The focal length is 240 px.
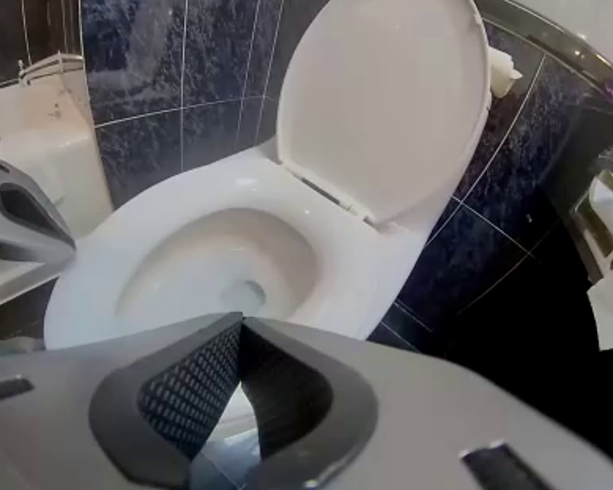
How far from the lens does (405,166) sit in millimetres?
382

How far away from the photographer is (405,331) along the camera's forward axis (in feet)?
2.62

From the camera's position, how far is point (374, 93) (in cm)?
36.2

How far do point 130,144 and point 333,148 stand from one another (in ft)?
1.57

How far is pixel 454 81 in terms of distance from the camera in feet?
0.99

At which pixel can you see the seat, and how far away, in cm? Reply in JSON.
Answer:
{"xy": [139, 219], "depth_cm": 28.5}

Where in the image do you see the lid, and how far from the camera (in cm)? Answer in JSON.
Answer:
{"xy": [386, 84], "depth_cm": 34.8}

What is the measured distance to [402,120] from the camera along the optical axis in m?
0.36

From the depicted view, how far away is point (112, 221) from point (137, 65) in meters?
0.36

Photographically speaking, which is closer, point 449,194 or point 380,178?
point 380,178

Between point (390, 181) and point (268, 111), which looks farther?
point (268, 111)

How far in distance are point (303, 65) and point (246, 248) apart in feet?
1.27

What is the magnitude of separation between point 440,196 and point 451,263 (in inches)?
12.92

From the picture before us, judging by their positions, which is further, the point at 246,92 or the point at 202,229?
the point at 246,92

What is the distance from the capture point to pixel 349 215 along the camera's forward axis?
41.5cm

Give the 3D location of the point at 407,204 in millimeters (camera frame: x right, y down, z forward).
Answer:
(170, -63, 398)

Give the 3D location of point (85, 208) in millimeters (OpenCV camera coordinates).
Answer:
(-586, -74, 463)

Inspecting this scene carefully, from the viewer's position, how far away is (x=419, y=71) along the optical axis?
0.32m

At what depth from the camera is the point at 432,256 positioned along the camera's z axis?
2.317 feet
